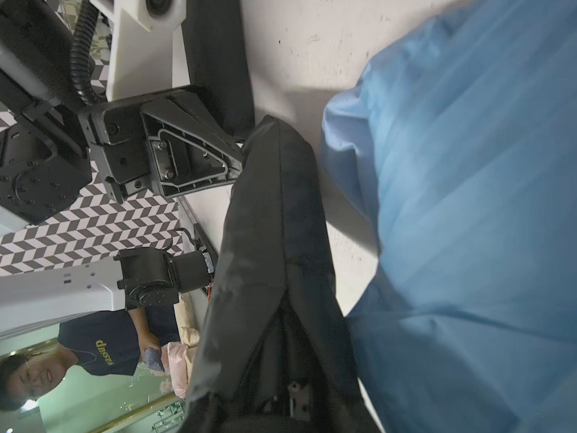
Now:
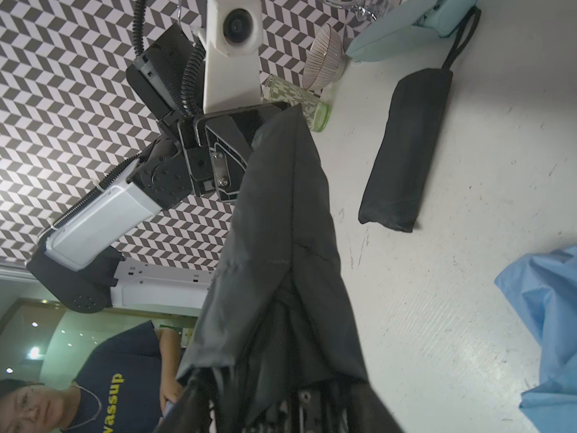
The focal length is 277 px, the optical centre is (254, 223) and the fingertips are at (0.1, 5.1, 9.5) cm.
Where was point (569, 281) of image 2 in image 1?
[368, 120]
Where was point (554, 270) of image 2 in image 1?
[349, 113]
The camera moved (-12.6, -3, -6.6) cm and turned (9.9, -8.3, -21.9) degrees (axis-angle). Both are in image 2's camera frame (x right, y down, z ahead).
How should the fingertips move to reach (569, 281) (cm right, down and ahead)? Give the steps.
Same point in image 1: (368, 120)
Lens distortion: small
Corrected for the turn = (368, 120) rotated by (-9.9, 8.3, 21.9) degrees = (436, 224)
Disparity in x = 436 - 569 = -133 px
Pixels from centre = 436 - 254 = 182 px
Depth = (focal length * move right - pixels from centre * move ahead) / disparity = (277 * (-12.6) - 182 * (-6.6)) / (-133) = (-3490.2 - (-1201.2)) / (-133) = -2289 / (-133) = 17.2 cm
Right of the camera ≈ 19.7 cm
Down from the camera ≈ 3.3 cm
From the fingertips = (right, down, depth) - fingertips = (19.7, 3.3, 17.2) - (0.1, 5.1, 9.5) = (19.6, -1.8, 7.7) cm
Between the fingers? no
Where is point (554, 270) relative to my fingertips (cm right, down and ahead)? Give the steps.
Same point in image 1: (349, 113)
Lens distortion: small
Corrected for the turn = (349, 113) rotated by (-9.9, 8.3, 21.9) degrees = (418, 210)
Disparity in x = 418 - 554 = -136 px
Pixels from centre = 418 - 254 = 164 px
Depth = (focal length * move right - pixels from centre * move ahead) / disparity = (277 * (-12.6) - 164 * (-6.6)) / (-136) = (-3490.2 - (-1082.4)) / (-136) = -2407.8 / (-136) = 17.7 cm
Right of the camera ≈ 19.2 cm
Down from the camera ≈ 2.8 cm
From the fingertips = (right, down, depth) - fingertips = (19.2, 2.8, 17.7) - (0.1, 5.1, 9.5) = (19.1, -2.3, 8.2) cm
Between the fingers? no
